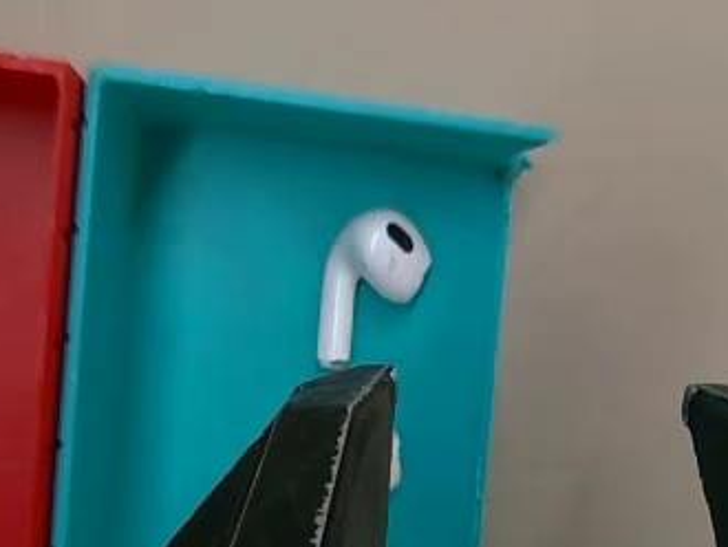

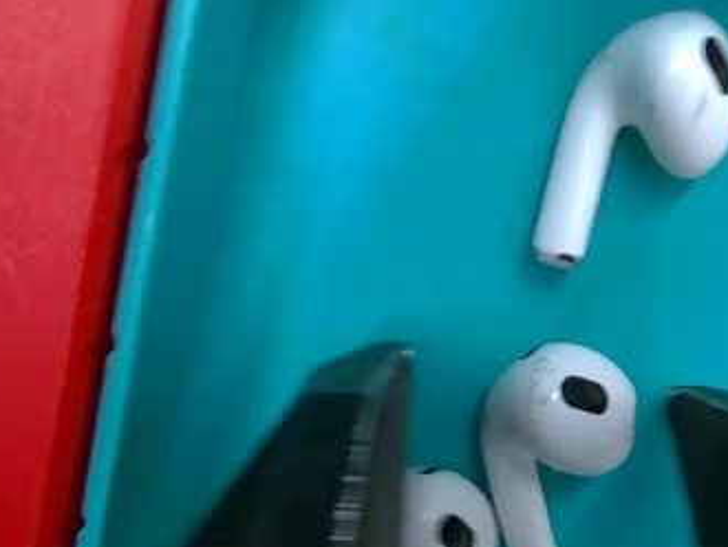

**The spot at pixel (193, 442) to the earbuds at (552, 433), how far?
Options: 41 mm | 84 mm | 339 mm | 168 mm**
41 mm

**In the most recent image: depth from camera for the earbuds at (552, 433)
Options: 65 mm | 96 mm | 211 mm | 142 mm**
96 mm

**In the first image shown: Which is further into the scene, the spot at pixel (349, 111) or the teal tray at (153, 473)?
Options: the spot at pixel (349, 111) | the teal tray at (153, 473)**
the teal tray at (153, 473)

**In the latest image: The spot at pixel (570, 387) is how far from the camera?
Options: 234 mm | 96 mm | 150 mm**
96 mm

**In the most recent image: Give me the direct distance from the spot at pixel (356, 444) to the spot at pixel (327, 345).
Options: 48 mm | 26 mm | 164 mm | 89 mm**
26 mm

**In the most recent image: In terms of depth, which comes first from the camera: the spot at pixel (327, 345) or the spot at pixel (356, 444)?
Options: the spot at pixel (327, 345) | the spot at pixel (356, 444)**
the spot at pixel (356, 444)

